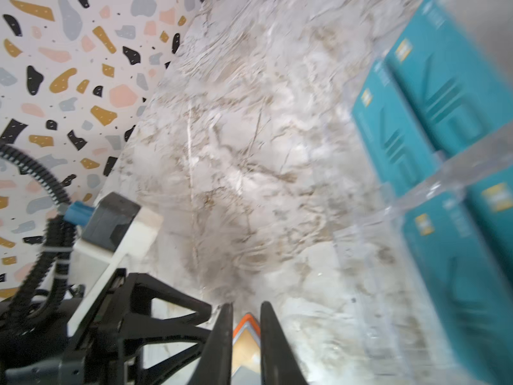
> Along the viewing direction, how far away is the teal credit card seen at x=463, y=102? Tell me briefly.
11.3 cm or so.
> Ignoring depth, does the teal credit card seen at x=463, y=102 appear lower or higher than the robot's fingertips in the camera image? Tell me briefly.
In the camera image, the teal credit card seen at x=463, y=102 appears higher than the robot's fingertips.
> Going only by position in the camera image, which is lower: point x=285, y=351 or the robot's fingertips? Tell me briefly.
In the camera image, point x=285, y=351 appears lower than the robot's fingertips.
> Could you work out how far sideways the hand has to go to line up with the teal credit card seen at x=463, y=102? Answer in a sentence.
My estimate is 11.5 cm to the right.
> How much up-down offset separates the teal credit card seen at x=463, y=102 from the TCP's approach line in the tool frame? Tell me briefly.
Estimate: 7.6 cm up.
